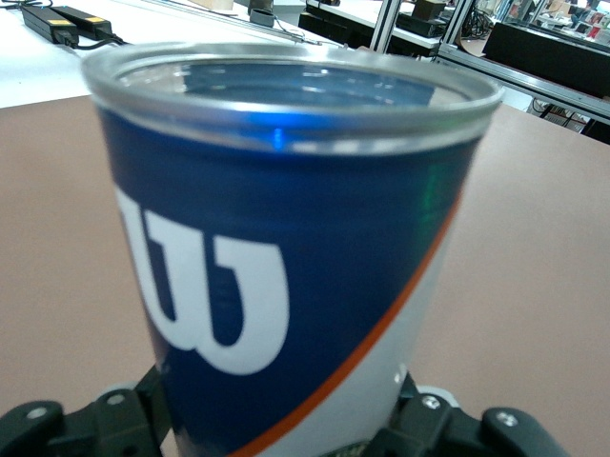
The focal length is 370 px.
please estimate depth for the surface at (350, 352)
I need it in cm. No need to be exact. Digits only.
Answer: 9
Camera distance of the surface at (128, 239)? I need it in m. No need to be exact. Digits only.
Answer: 0.31
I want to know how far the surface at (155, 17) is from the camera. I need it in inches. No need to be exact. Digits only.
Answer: 36
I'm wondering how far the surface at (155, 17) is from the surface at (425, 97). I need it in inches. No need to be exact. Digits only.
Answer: 39
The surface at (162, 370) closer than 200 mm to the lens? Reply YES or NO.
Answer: YES
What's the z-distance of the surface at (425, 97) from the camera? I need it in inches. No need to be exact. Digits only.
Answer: 6
